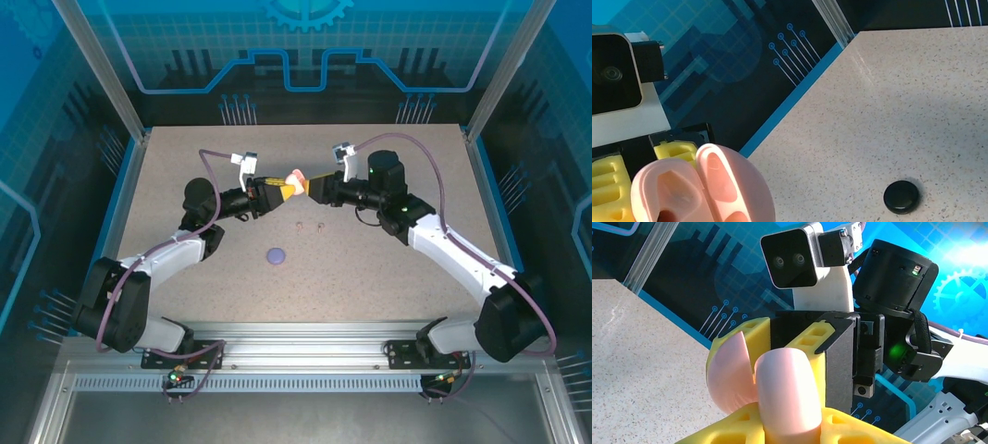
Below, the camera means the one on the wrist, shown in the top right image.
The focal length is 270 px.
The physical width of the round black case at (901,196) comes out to 48 mm.
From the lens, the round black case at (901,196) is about 369 mm away.
